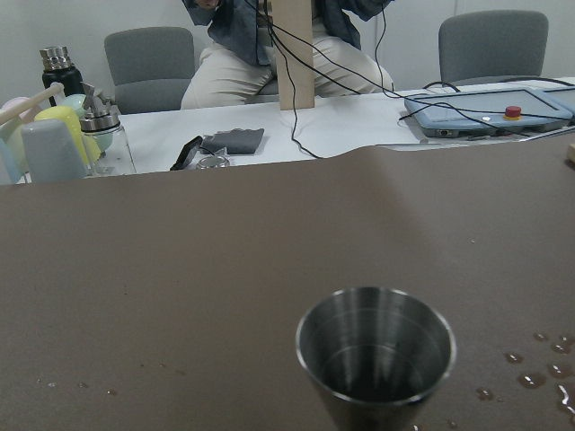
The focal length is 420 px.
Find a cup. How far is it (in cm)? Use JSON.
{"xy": [375, 350], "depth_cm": 15.4}
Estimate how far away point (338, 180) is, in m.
0.484
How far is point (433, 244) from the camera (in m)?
0.361
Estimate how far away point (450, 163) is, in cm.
49.9
